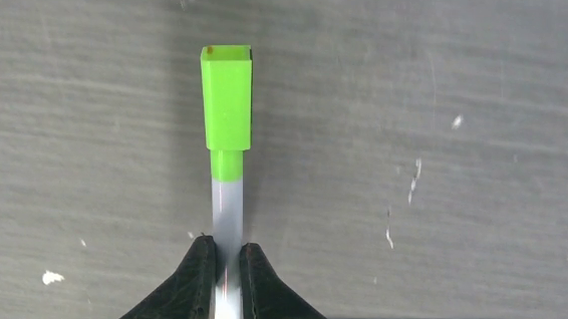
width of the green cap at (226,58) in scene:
1 cm
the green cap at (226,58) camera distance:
10 cm
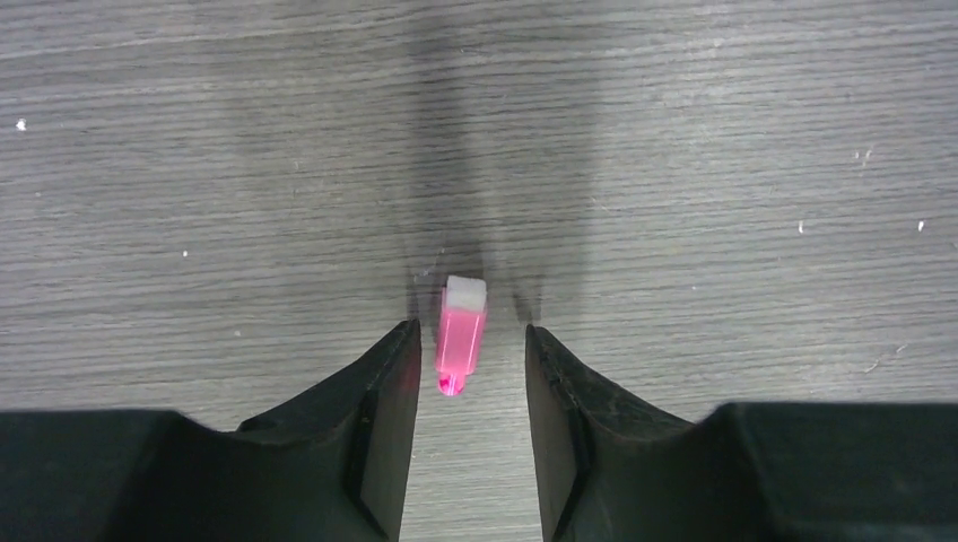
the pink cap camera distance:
14 cm
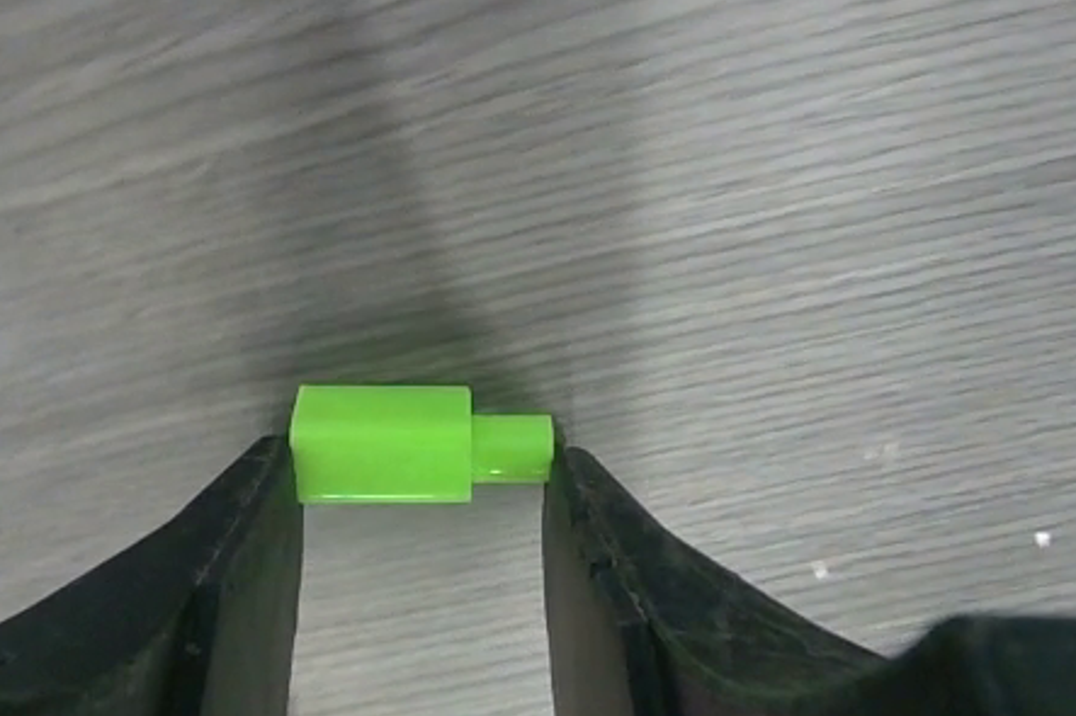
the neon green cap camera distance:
14 cm
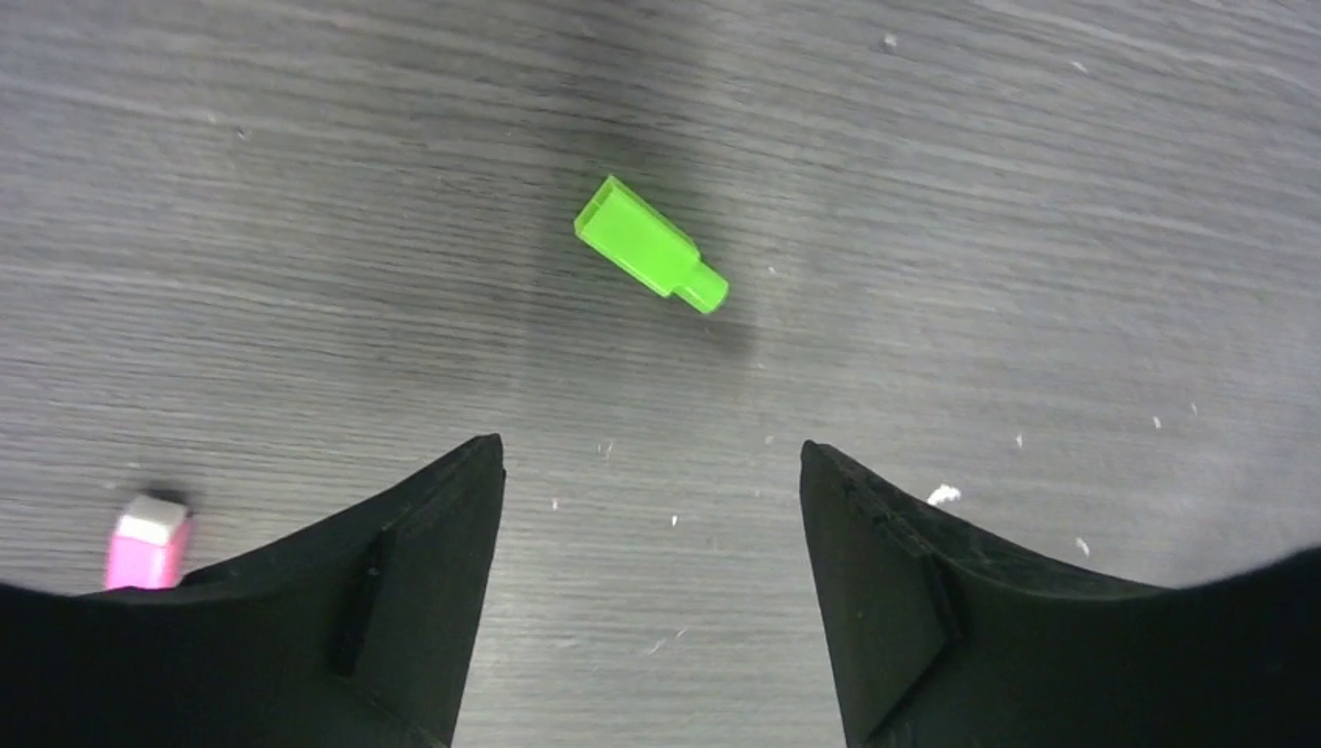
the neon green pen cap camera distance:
14 cm
